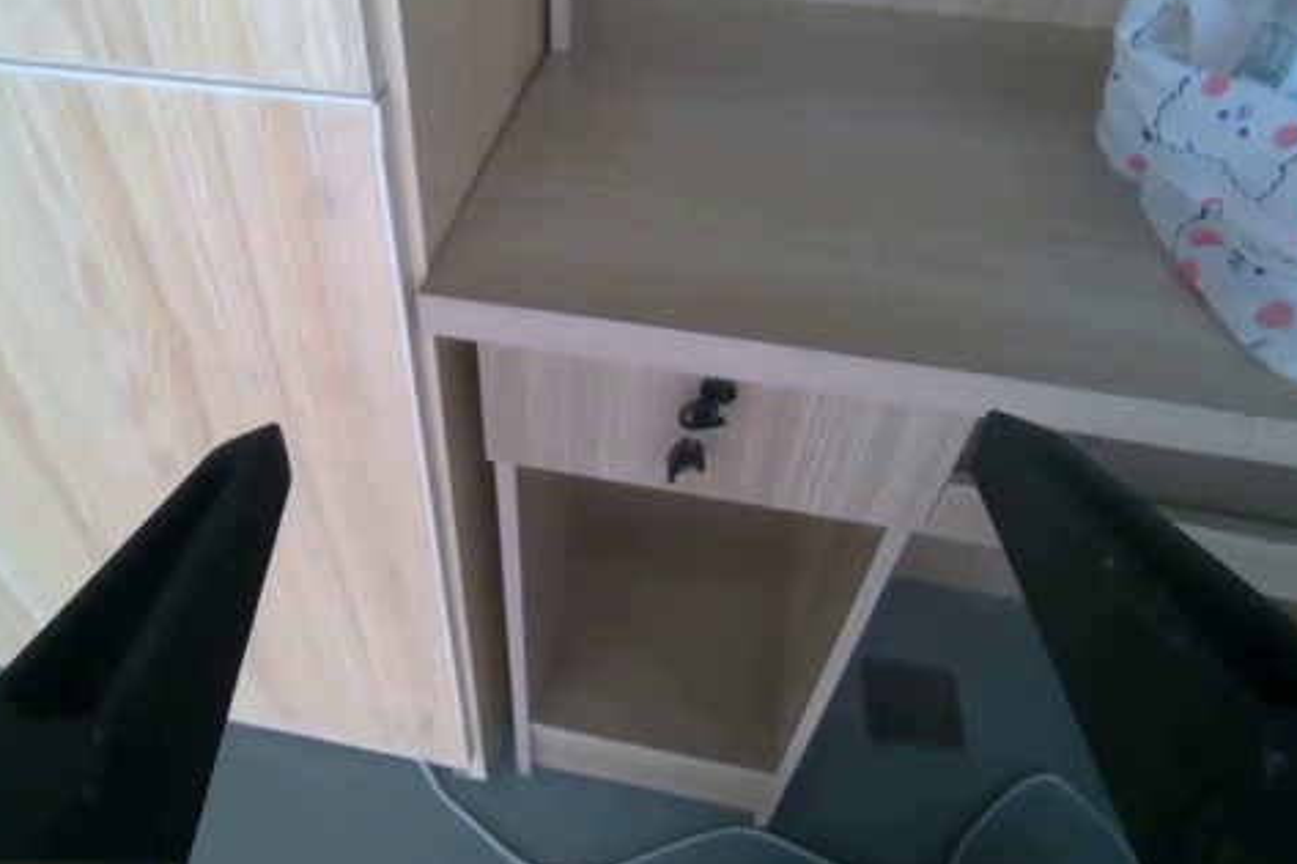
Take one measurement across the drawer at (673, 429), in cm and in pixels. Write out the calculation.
Actual span ~ 29.0 cm
Opposite edges: (484, 399), (947, 474)
Span in the image = sqrt((947 - 484)**2 + (474 - 399)**2) = 469 px
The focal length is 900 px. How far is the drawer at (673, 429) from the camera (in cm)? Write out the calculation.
Depth = focal length * actual span / span in the image = 900 * 29.0 / 469 = 55.7 cm
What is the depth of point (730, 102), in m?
0.65
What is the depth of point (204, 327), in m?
0.57
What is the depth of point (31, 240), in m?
0.54
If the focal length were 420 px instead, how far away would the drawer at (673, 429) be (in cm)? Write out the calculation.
Depth = focal length * actual span / span in the image = 420 * 29.0 / 469 = 26.0 cm
